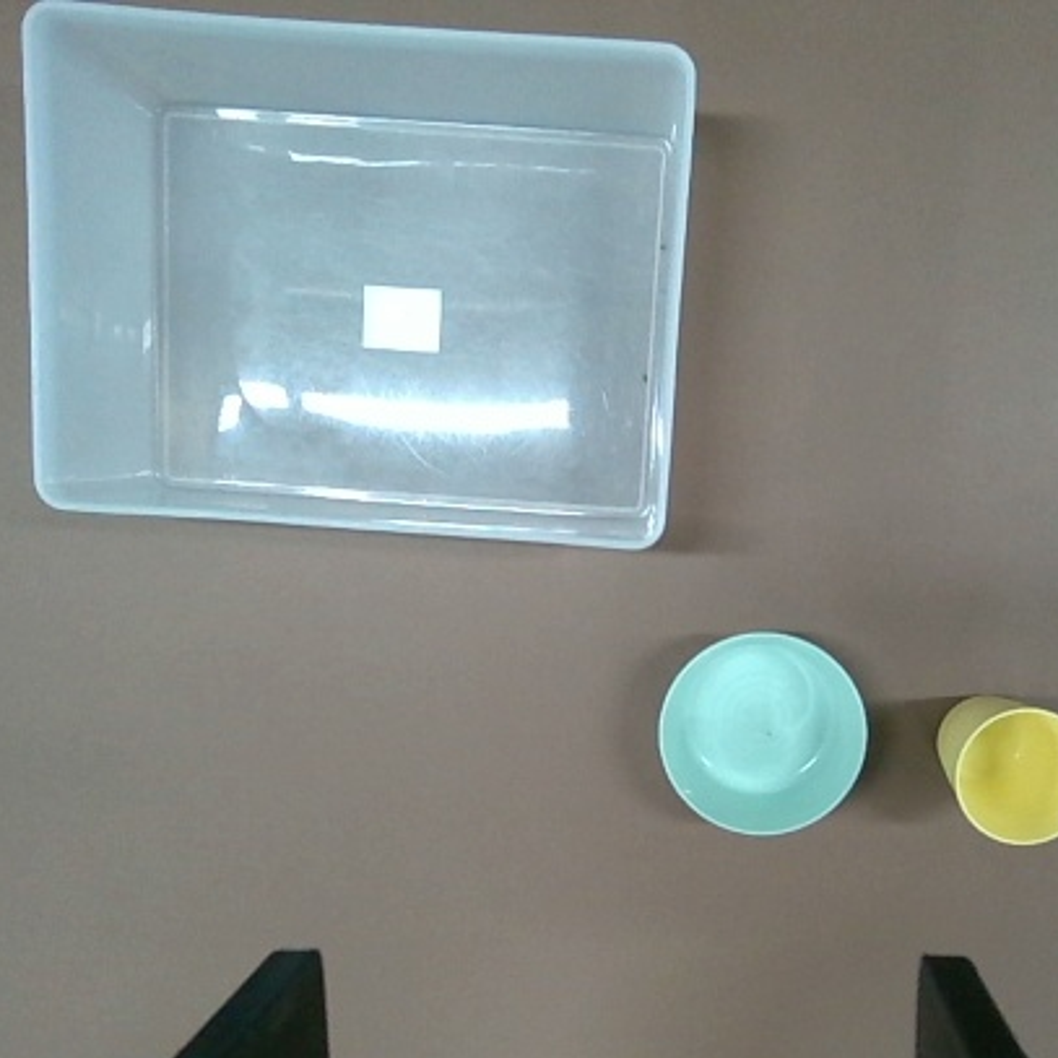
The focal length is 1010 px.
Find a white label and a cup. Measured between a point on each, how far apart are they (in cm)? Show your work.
White label: pixel (401, 313), depth ~ 58.4 cm
Cup: pixel (1020, 765), depth ~ 60.4 cm
Difference across the image ~ 45.2 cm
Depth difference = 60.4 - 58.4 = 2.0 cm
Distance = sqrt(difference across the image**2 + depth difference**2) = sqrt(45.2**2 + 2.0**2) = 45.2 cm
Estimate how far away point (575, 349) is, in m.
0.587
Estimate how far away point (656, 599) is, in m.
0.608
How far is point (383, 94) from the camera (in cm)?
53.3
